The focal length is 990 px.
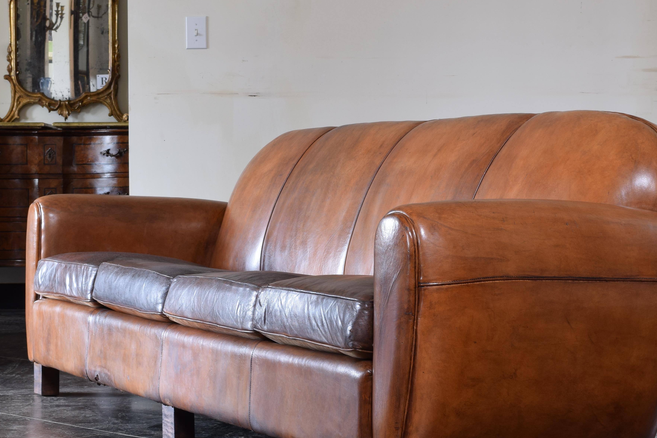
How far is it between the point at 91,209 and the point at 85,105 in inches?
117

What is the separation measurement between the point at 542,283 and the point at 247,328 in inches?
25.5

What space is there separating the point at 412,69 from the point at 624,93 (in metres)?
0.84

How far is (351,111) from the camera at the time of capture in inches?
151

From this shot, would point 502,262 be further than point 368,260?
No

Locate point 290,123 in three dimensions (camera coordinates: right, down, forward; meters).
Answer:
(-0.15, -0.37, 3.84)

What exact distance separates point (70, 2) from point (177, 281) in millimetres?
3997

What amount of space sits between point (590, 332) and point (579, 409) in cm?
15

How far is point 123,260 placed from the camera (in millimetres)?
2683

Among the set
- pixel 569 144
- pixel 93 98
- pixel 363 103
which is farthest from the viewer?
pixel 93 98

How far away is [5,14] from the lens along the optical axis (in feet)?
19.3

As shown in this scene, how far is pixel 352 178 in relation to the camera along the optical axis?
9.08ft

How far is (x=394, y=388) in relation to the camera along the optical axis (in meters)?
1.71

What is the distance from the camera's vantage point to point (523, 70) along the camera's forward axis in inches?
151

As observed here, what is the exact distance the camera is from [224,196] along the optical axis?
12.6ft

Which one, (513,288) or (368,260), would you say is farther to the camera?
(368,260)

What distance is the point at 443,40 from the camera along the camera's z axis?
3.83m

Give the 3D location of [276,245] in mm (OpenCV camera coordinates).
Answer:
(-153, 78, 2930)

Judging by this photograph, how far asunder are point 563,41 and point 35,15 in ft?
11.1

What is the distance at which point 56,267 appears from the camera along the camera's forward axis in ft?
9.54

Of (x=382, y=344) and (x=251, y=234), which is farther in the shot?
(x=251, y=234)

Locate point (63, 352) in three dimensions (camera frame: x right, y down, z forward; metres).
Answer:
(-0.76, 0.38, 2.89)

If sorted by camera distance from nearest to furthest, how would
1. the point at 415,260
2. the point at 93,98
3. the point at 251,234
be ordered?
the point at 415,260 → the point at 251,234 → the point at 93,98
